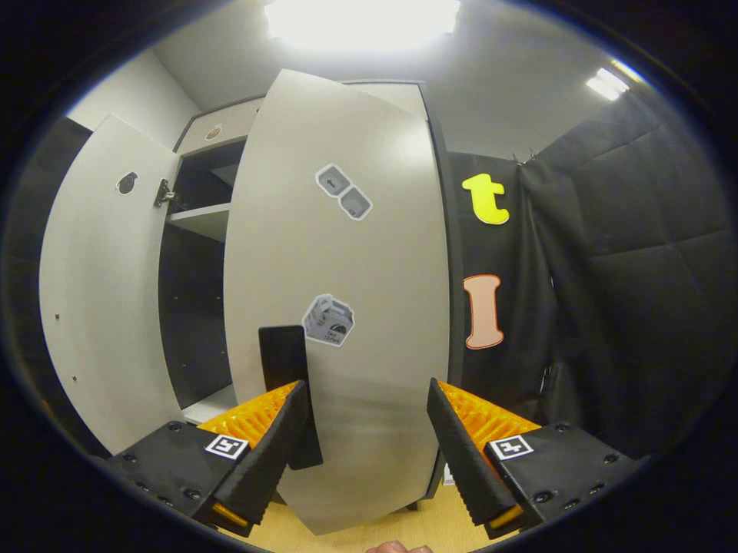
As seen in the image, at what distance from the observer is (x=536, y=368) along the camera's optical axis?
2.418 ft

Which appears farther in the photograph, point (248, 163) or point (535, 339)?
point (535, 339)

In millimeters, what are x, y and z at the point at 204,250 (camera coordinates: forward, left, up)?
(482, 388, 71)

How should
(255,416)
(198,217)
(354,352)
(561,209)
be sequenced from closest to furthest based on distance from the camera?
(255,416) < (354,352) < (198,217) < (561,209)

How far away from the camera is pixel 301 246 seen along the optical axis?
0.883 ft

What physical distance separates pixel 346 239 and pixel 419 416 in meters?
0.27

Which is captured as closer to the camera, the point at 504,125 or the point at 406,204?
the point at 406,204

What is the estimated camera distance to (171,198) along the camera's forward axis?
1.100ft

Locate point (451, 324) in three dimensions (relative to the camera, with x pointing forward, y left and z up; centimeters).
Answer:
(28.2, -10.1, -6.6)

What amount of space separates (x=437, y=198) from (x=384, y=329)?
0.20 m

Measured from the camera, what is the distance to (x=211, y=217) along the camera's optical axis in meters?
0.38

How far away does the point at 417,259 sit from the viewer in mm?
285

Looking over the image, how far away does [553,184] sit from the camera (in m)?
0.69

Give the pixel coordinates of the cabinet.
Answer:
(199, 230)

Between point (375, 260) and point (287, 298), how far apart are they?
110mm

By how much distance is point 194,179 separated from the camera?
0.40 m

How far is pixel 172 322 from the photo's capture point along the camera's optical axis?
1.174 ft

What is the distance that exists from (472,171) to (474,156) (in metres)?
0.12
